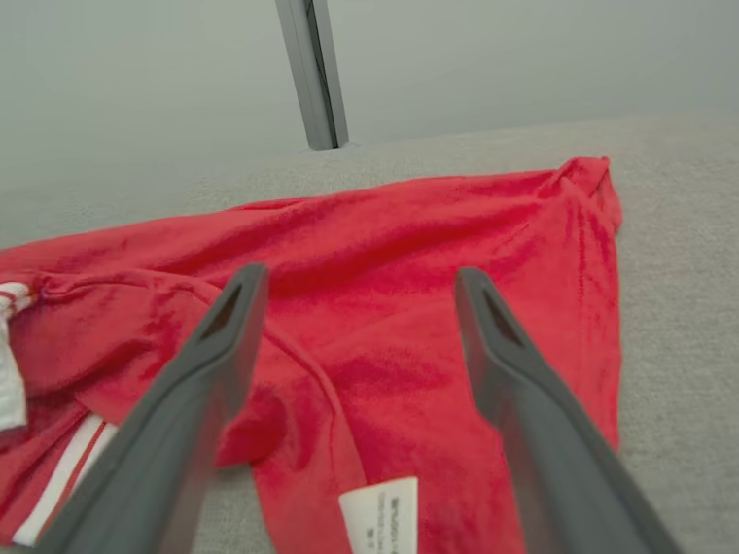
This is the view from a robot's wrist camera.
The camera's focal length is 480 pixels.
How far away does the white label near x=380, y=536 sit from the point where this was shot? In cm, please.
12.8 centimetres
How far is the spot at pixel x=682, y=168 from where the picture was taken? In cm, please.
30.6 centimetres
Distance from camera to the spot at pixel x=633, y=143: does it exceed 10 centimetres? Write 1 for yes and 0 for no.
1
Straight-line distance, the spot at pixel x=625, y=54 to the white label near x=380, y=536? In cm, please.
68.2 centimetres
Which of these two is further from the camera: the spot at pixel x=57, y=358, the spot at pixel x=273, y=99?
the spot at pixel x=273, y=99
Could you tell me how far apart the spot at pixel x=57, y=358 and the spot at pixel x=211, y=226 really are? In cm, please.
8.9 centimetres
